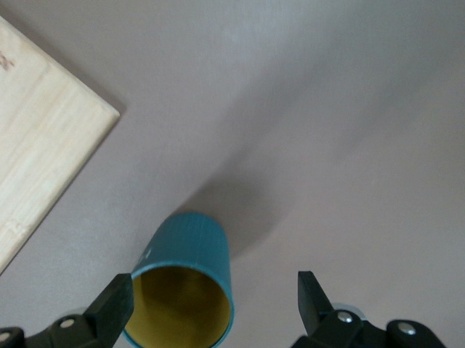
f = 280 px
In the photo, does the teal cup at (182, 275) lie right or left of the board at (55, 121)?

right

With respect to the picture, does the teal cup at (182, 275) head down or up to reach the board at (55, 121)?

up

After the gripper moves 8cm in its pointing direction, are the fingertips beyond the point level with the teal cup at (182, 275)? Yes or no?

no

